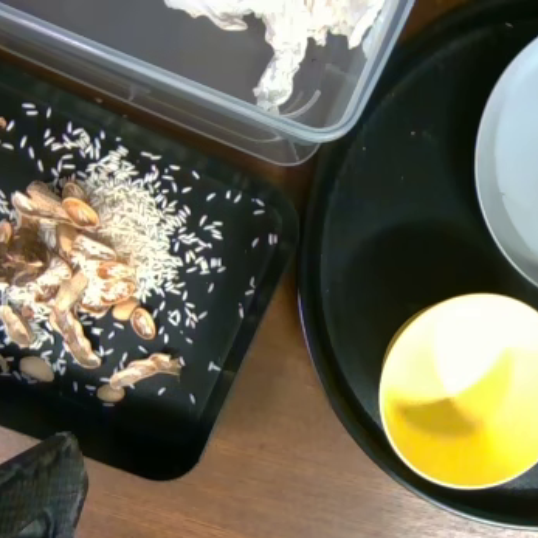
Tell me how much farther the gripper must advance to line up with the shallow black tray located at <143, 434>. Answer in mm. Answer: Ignoring sideways offset, the shallow black tray located at <143, 434> is ahead of the fingertips along the gripper's axis by 176 millimeters.
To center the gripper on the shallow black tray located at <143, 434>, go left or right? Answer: To grasp the shallow black tray located at <143, 434>, the jaws have to slide left.
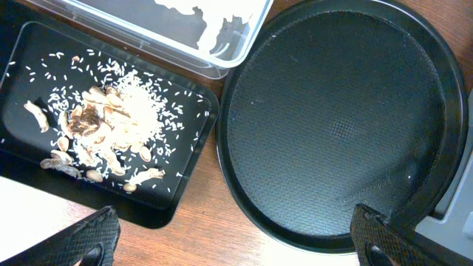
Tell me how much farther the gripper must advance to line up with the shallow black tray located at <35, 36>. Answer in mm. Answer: Ignoring sideways offset, the shallow black tray located at <35, 36> is ahead of the fingertips along the gripper's axis by 240 millimeters.
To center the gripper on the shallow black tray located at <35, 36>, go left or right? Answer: To grasp the shallow black tray located at <35, 36>, the jaws have to slide left.
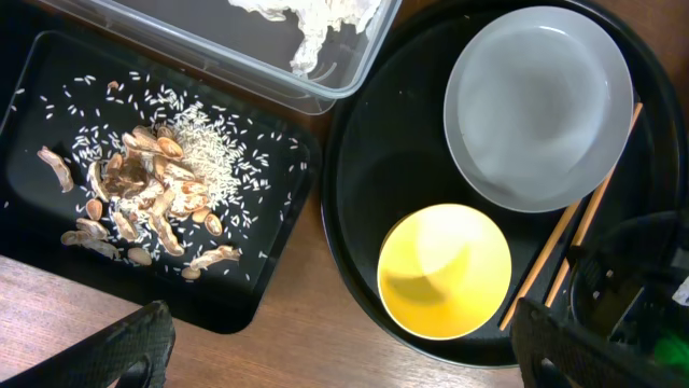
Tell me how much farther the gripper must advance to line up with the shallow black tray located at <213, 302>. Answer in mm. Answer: Ignoring sideways offset, the shallow black tray located at <213, 302> is ahead of the fingertips along the gripper's axis by 176 millimeters.
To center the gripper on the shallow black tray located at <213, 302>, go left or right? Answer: To grasp the shallow black tray located at <213, 302>, the jaws have to slide left.
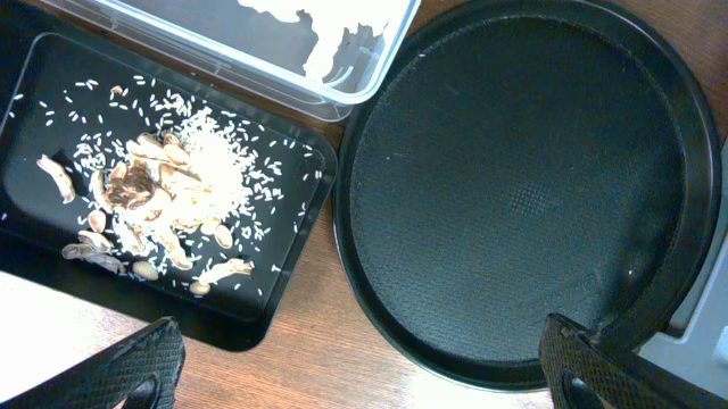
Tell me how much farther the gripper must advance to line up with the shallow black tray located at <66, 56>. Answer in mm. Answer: Ignoring sideways offset, the shallow black tray located at <66, 56> is ahead of the fingertips along the gripper's axis by 241 millimeters.
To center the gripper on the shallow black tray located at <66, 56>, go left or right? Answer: To grasp the shallow black tray located at <66, 56>, the jaws have to slide left.
